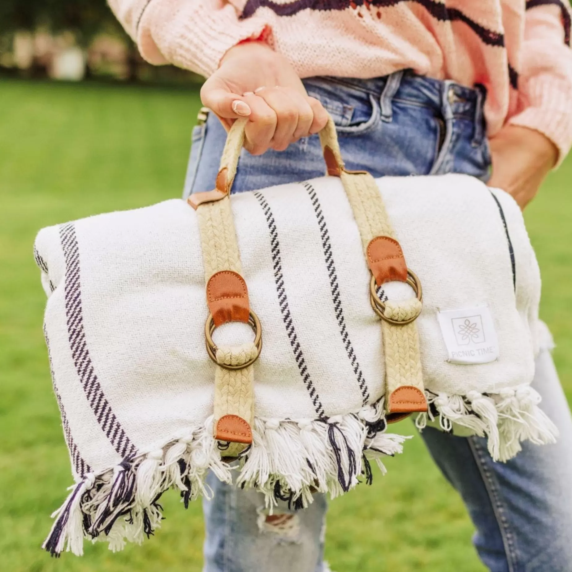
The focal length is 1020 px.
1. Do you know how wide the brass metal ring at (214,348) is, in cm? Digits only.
4.4
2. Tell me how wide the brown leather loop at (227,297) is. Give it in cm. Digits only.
3.4
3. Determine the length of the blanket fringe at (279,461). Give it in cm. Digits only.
39.9
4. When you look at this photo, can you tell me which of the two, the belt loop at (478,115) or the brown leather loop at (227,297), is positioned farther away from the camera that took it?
belt loop
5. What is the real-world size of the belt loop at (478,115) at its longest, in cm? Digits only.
6.2
